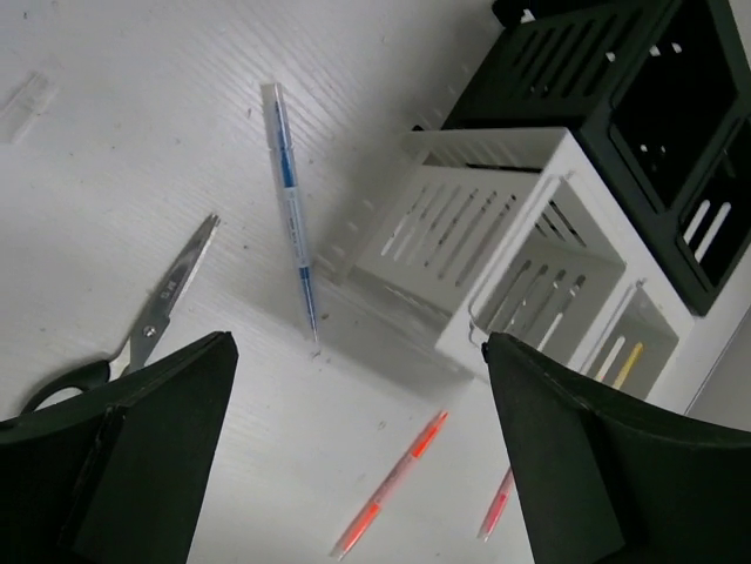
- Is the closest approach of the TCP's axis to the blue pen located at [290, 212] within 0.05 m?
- no
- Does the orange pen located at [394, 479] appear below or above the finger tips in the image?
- below
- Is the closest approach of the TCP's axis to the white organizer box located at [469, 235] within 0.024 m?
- no
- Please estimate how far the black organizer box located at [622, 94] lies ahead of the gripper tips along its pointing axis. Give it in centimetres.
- 10.6 cm
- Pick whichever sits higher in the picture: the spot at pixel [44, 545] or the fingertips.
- the fingertips
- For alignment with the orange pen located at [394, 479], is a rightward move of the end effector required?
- yes
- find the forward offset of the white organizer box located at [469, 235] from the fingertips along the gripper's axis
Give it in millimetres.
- 68 mm
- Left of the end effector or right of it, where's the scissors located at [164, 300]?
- left
